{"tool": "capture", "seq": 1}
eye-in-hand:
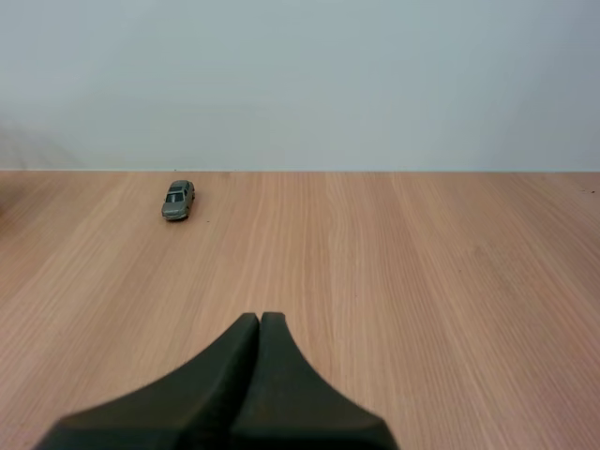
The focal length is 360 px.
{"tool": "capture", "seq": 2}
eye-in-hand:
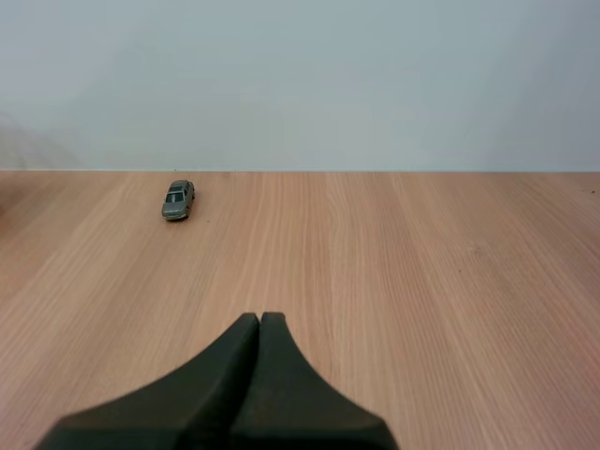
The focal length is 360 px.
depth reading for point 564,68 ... 40.9 centimeters
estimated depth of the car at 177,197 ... 39.6 centimeters
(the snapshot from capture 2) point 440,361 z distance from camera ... 25.0 centimeters
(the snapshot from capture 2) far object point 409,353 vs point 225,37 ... point 225,37
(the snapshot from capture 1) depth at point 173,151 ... 47.7 centimeters
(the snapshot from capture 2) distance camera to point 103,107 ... 44.5 centimeters
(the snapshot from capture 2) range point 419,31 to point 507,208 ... 21.9 centimeters
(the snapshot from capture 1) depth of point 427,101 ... 43.4 centimeters
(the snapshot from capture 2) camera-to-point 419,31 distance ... 38.9 centimeters
